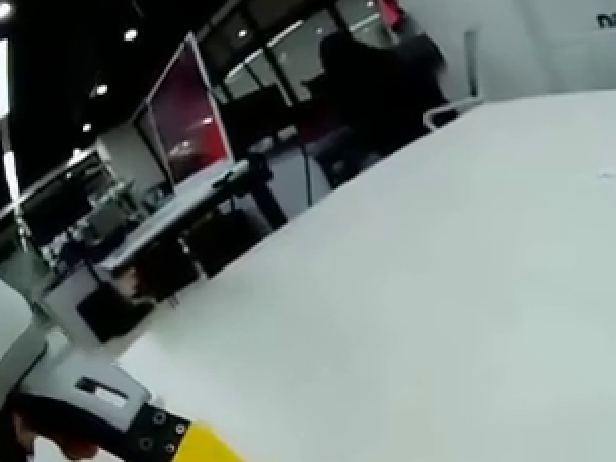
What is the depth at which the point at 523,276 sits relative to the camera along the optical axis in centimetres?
26.7

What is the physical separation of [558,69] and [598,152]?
5.400ft

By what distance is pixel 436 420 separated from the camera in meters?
0.186

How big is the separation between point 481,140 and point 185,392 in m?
0.612

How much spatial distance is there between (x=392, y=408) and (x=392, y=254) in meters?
0.203

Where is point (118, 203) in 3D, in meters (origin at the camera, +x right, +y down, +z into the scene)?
(-1.760, -0.348, 3.789)

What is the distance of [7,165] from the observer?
3853mm

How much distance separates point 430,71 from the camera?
2.151 m

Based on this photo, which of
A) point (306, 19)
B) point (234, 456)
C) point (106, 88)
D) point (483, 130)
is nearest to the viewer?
point (234, 456)

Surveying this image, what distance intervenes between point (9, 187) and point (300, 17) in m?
3.569

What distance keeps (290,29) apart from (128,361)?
11.664 ft

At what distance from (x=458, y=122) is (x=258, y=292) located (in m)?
0.707

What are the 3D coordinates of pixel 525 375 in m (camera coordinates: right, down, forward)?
(0.109, 0.067, 0.185)

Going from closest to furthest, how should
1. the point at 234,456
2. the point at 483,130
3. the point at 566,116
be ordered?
the point at 234,456, the point at 566,116, the point at 483,130

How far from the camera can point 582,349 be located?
0.182 m

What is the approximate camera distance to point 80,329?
3326mm

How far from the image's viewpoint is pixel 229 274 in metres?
0.589

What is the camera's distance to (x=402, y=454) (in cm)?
17.5

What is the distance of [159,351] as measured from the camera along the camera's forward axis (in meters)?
0.457

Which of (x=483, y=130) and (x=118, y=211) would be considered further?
(x=118, y=211)

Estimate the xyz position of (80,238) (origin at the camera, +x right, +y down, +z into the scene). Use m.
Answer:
(-1.968, -0.058, 3.391)

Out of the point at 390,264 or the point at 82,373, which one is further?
the point at 390,264

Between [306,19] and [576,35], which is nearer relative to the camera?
[576,35]
